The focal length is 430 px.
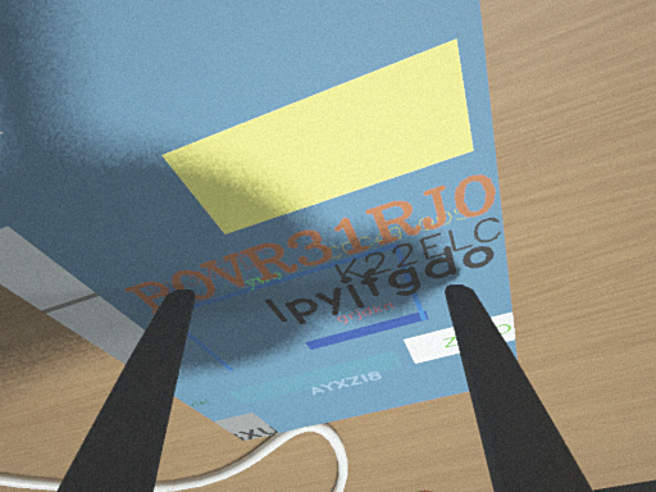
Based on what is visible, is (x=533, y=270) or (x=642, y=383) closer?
(x=533, y=270)

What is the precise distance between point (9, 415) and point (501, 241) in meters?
0.211

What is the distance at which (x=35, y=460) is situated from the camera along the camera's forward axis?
22.5 centimetres

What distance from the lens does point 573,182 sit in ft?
0.369

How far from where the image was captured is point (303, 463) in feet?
0.845

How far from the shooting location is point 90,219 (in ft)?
0.308

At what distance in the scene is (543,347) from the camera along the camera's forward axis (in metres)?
0.176

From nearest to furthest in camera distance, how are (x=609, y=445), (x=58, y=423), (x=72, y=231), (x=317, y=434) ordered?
(x=72, y=231) < (x=58, y=423) < (x=317, y=434) < (x=609, y=445)

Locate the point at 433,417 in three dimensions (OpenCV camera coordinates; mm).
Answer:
(54, 88, 220)

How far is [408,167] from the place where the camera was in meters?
0.090

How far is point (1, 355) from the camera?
15.2 cm

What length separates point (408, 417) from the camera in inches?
8.58

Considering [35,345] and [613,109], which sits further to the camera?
[35,345]

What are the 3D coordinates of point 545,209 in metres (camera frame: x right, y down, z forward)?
(0.060, -0.010, 0.119)

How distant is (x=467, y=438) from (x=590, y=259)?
0.505 feet

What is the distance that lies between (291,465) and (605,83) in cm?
25.0

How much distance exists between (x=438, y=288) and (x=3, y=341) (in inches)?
5.72
